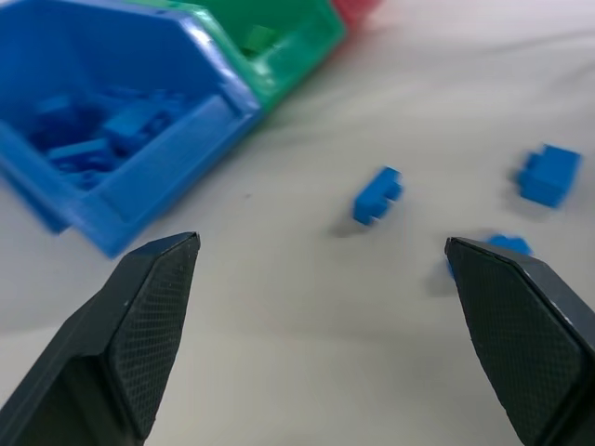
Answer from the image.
distance camera to pixel 297,112 (centimetres): 27.1
pixel 189,170 ↔ pixel 138,309 distance (centimetres): 13.6
closest to lens, pixel 187,272 or pixel 501,173: pixel 187,272
depth gap pixel 189,170 vs pixel 19,145 (centimetres): 3.8
less depth (pixel 138,309 vs pixel 382,250): pixel 138,309
pixel 501,173–pixel 19,145 distance (centimetres): 24.7
